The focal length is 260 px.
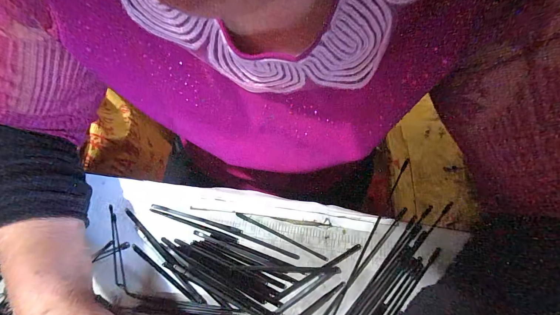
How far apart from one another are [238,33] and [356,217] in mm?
203

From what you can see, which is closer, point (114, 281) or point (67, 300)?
point (67, 300)

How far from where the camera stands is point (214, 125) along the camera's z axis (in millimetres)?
278

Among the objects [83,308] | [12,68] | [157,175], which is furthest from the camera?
[157,175]

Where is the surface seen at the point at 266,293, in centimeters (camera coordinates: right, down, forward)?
(-1.3, 12.6, 24.4)

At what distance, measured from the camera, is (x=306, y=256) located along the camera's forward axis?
0.25m

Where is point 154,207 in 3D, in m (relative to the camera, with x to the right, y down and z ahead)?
(-0.134, 0.053, 0.279)

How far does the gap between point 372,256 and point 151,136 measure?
2.066 ft

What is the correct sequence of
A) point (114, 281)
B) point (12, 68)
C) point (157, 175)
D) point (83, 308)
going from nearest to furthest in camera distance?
point (83, 308), point (12, 68), point (114, 281), point (157, 175)

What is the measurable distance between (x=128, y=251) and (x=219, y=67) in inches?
8.00

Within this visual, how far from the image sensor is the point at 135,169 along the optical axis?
61.0cm

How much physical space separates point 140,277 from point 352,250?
8.18 inches

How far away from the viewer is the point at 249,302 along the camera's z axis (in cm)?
24.2

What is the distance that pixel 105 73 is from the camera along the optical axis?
226mm

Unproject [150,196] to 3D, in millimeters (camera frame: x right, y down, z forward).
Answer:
(-141, 42, 285)

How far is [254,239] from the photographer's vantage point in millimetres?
264

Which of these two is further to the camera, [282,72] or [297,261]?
[297,261]

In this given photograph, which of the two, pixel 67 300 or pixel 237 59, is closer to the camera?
pixel 67 300

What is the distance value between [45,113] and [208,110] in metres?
0.15

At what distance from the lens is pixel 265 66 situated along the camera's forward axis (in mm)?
216

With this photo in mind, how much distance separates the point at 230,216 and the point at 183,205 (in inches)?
2.07

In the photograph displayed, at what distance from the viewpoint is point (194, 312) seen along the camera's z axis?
0.24 meters

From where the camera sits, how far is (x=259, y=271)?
252mm
